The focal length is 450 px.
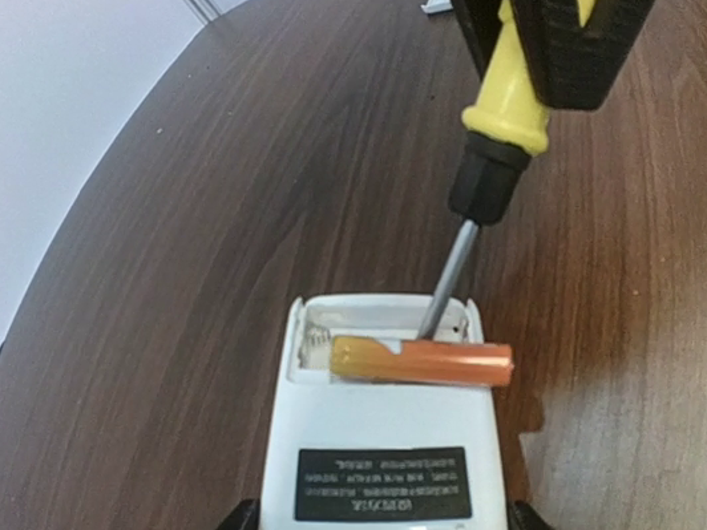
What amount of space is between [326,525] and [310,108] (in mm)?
255

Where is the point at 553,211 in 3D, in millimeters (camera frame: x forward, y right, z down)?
(150, 72, -20)

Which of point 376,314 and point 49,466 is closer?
point 376,314

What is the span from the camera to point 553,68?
7.3cm

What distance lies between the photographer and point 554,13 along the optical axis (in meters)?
0.067

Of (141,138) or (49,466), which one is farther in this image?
(141,138)

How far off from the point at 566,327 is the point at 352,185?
124mm

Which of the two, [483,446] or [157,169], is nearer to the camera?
[483,446]

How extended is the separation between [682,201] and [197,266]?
0.238 metres

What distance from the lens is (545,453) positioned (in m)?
0.109

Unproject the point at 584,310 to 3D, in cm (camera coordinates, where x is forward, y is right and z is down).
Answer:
(12.6, 7.1, 1.3)

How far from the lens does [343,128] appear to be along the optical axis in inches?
9.73

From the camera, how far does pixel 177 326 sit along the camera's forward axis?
0.746 ft

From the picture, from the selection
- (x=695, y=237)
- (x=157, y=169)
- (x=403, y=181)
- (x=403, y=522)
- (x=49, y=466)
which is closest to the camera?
(x=403, y=522)

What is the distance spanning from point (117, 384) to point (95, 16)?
23.26 inches

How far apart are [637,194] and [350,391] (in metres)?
0.120

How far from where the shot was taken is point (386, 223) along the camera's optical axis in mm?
188

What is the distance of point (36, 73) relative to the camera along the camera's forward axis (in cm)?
46.5

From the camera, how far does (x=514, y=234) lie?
0.504 ft

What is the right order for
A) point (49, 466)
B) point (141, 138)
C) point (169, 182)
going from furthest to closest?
point (141, 138) > point (169, 182) > point (49, 466)

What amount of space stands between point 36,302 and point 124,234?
173mm

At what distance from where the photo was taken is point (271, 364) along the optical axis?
0.178 metres

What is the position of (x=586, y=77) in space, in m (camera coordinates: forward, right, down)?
(0.075, 0.046, -0.038)
